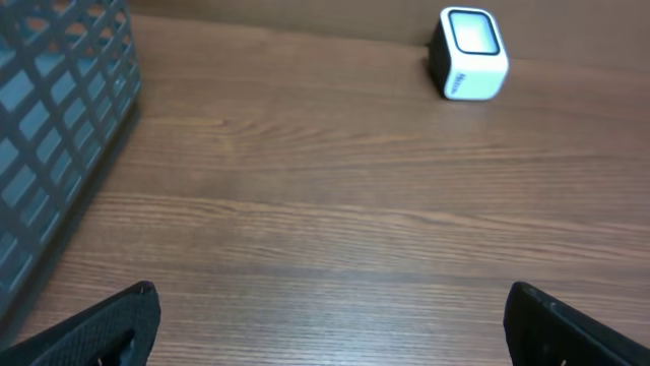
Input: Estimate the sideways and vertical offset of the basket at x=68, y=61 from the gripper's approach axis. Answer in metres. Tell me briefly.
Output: It's 0.186m to the left and 0.048m up.
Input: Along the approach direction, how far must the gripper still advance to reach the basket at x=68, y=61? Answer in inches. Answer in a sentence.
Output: The axial distance from the jaws to the basket at x=68, y=61 is 7.1in.
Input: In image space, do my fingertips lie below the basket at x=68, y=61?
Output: Yes.
